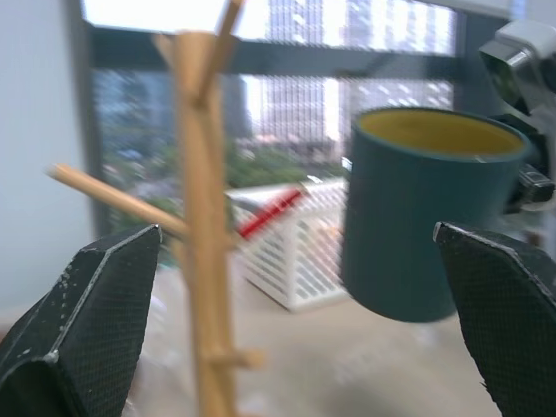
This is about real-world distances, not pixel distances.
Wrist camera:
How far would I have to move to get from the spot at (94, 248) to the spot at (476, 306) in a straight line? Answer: ~7.9 cm
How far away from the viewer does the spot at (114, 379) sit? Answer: That's 6.9 cm.
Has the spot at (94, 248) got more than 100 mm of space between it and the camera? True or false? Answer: false
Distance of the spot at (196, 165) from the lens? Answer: I'd estimate 19.3 cm.
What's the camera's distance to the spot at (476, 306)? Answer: 8.4 cm or so.
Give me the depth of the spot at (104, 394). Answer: About 6.6 cm.
